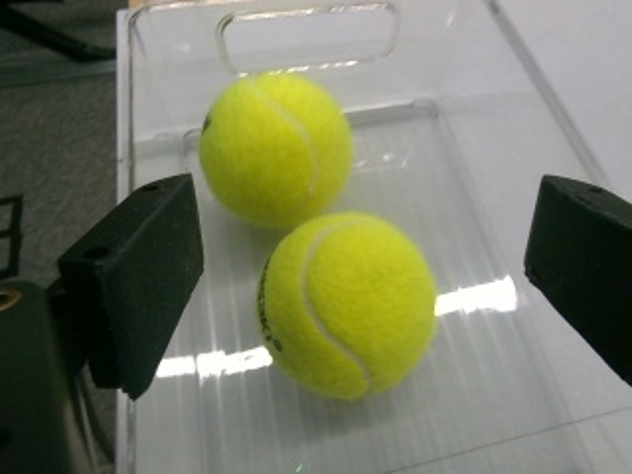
Operator: I need the actual distance from pixel (459, 307) to pixel (79, 228), not the on-screen one. Answer in millimeters.
Robot: 1004 mm
Operator: What distance is pixel (224, 228) from the camera at (millimeters)?
Robot: 212 mm
Operator: Pixel (257, 380) is how far from the camera (millimeters)?
Robot: 180 mm
Operator: Along the viewing direction, how far away is pixel (557, 253) (millimeters)?
Robot: 89 mm
Operator: How far away from the viewer does pixel (79, 228) sit (millimeters)?
Robot: 997 mm
